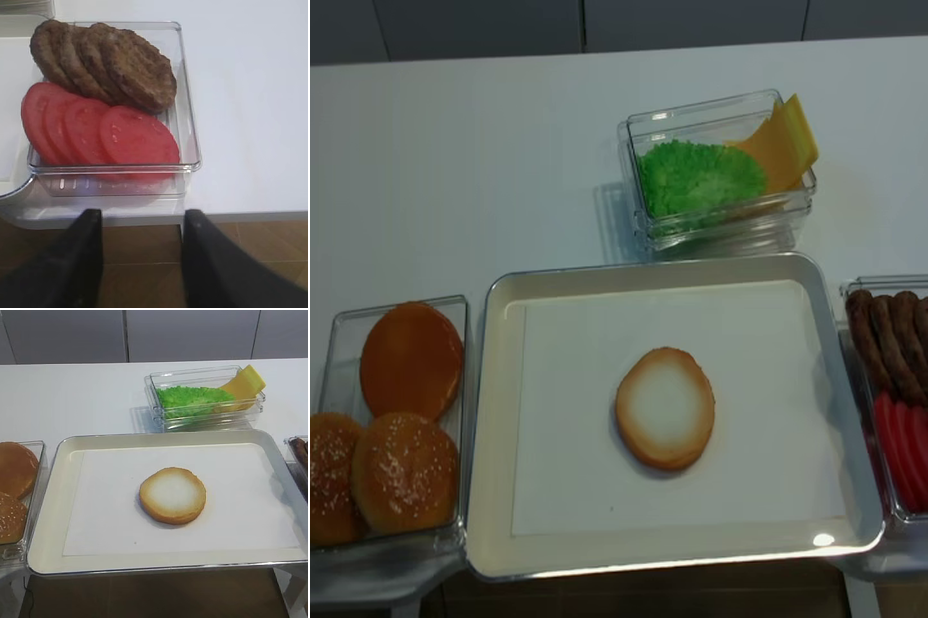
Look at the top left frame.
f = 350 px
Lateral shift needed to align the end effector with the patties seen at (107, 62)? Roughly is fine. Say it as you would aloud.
three centimetres to the left
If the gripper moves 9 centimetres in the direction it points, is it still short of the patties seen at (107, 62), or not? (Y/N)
Y
